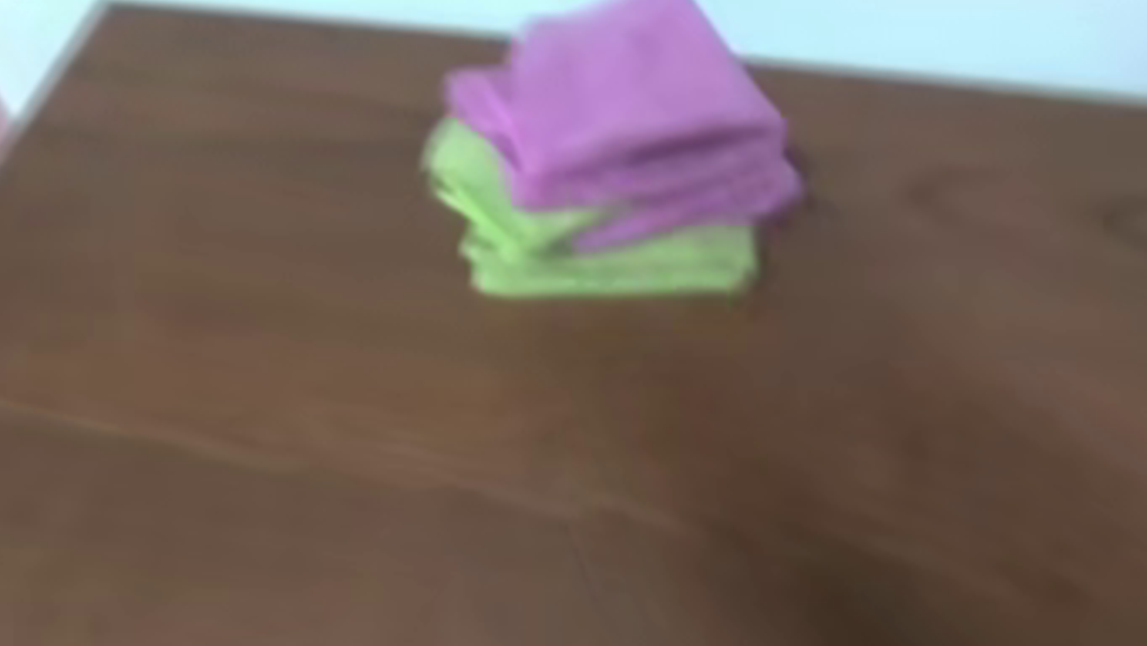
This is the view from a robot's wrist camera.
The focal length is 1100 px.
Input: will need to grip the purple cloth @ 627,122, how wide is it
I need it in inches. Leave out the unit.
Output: 5.7
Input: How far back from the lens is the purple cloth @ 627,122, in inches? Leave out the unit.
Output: 21.8
